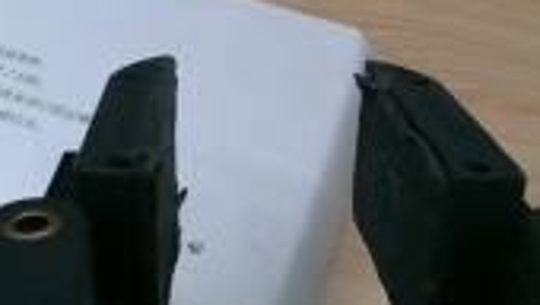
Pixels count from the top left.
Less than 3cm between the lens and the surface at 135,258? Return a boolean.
False
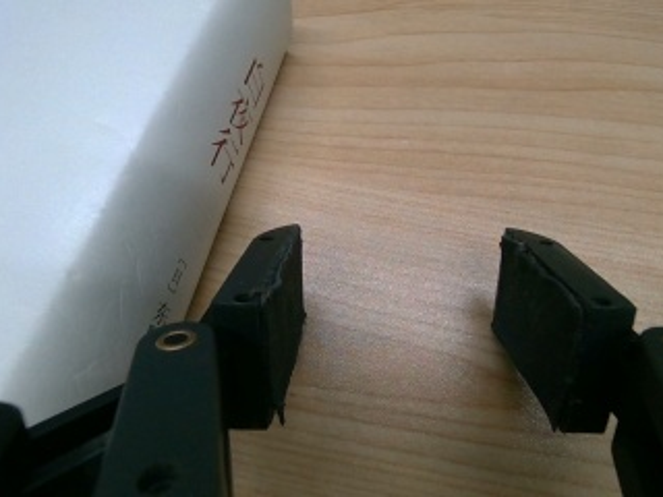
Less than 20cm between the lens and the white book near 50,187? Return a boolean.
True
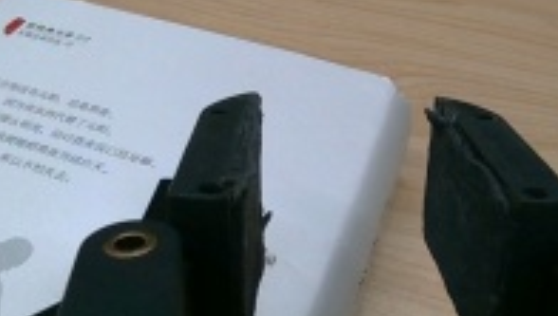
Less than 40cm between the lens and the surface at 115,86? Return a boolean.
True
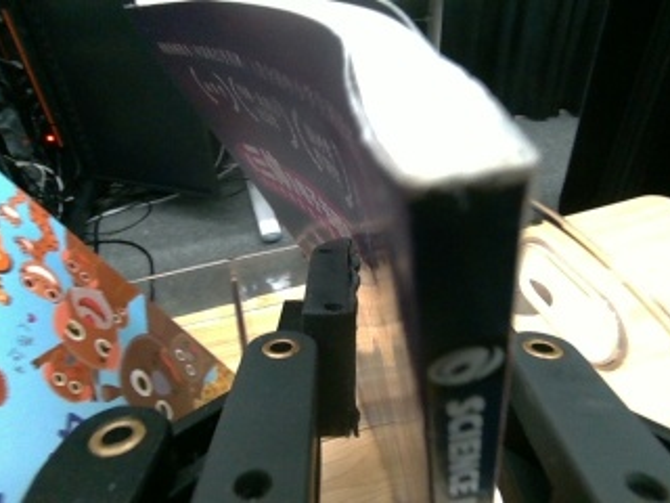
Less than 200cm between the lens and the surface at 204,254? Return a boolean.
True
